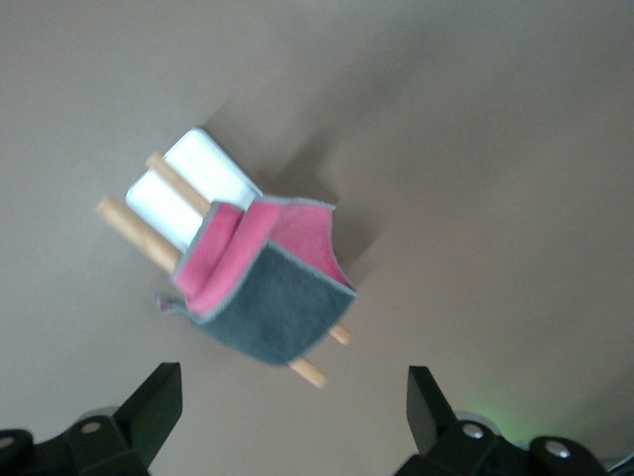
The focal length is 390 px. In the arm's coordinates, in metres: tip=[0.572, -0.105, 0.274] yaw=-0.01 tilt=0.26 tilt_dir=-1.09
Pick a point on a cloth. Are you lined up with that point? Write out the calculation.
Cloth: pixel (264, 287)
Where the gripper would land: (282, 253)
Offset right in the picture ≈ -0.016 m
Offset up in the picture ≈ -0.026 m
Picture right, in the arm's axes = (cos(yaw), sin(yaw)) = (cos(-0.01), sin(-0.01)) = (1.000, -0.010)
Picture up, in the arm's axes = (-sin(yaw), cos(yaw)) = (0.010, 1.000)
Move = offset right × picture right + offset up × picture up = -0.016 × (1.000, -0.010) + (-0.026) × (0.010, 1.000) = (-0.016, -0.026) m
Target = tip + move = (0.572, -0.105) + (-0.016, -0.026) = (0.556, -0.131) m
Distance to move = √((-0.016)² + (-0.026)²) = 0.031 m
Lined up (within 0.02 m)? 0.031 ≥ 0.02, so no
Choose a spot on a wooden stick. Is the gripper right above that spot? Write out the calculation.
Wooden stick: pixel (117, 215)
Where the gripper would land: (282, 253)
Offset right in the picture ≈ -0.118 m
Offset up in the picture ≈ 0.044 m
Picture right, in the arm's axes = (cos(yaw), sin(yaw)) = (cos(-0.01), sin(-0.01)) = (1.000, -0.010)
Picture up, in the arm's axes = (-sin(yaw), cos(yaw)) = (0.010, 1.000)
Move = offset right × picture right + offset up × picture up = -0.118 × (1.000, -0.010) + 0.044 × (0.010, 1.000) = (-0.118, 0.045) m
Target = tip + move = (0.572, -0.105) + (-0.118, 0.045) = (0.454, -0.060) m
Distance to move = √((-0.118)² + 0.045²) = 0.126 m
Lined up (within 0.02 m)? 0.126 ≥ 0.02, so no
